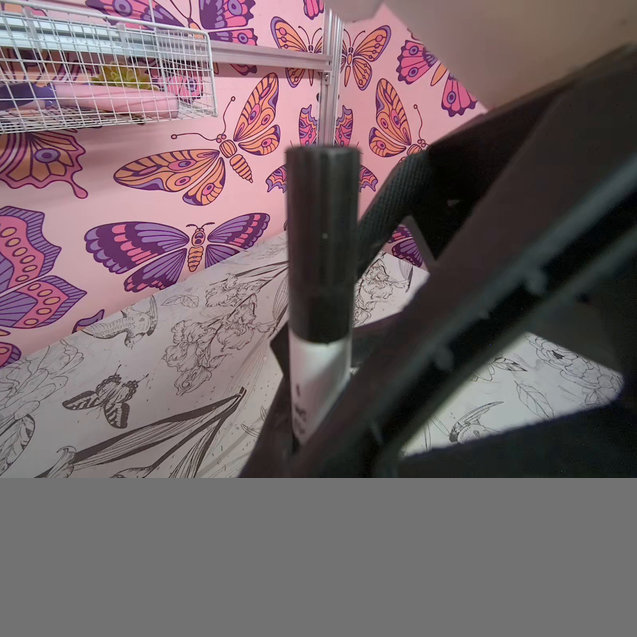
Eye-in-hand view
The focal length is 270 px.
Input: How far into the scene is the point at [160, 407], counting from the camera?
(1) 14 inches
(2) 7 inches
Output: (1)
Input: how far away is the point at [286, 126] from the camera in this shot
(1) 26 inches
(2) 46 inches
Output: (1)
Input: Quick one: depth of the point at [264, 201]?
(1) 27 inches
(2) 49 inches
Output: (1)
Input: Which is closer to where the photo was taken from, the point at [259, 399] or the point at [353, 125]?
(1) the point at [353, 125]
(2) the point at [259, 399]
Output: (2)
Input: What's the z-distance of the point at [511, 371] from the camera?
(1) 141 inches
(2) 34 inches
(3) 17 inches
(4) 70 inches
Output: (3)
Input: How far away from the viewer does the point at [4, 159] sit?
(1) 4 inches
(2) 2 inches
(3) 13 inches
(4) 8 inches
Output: (3)
